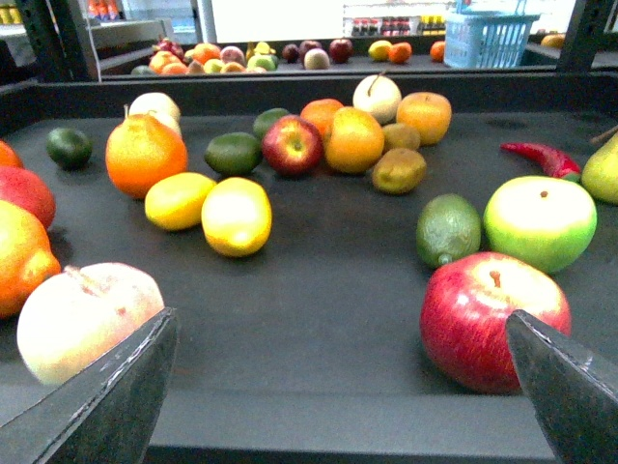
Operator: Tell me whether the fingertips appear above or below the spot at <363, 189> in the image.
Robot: below
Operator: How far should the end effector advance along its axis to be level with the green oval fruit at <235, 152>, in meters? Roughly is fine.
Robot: 0.43
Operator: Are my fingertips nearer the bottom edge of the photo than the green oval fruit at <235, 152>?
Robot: yes
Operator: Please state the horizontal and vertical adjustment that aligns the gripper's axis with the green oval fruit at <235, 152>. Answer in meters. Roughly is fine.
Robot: left: 0.11, down: 0.09
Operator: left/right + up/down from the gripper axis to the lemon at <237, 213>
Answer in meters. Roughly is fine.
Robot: left: 0.08, down: 0.09
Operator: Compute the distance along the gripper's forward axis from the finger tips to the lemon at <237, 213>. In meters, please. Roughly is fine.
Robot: 0.25
